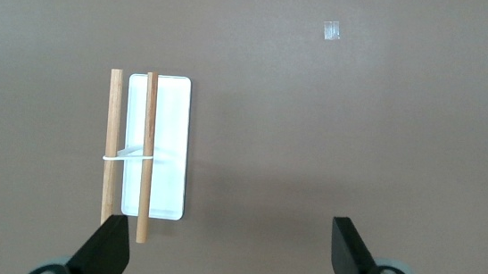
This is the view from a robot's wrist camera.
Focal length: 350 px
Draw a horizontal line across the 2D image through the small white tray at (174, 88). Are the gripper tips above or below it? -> below
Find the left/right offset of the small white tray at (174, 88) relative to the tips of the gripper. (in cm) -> left: 12.2
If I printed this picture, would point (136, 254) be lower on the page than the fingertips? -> yes
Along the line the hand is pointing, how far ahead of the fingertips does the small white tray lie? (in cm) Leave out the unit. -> 41.6
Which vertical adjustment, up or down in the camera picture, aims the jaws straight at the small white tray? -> up
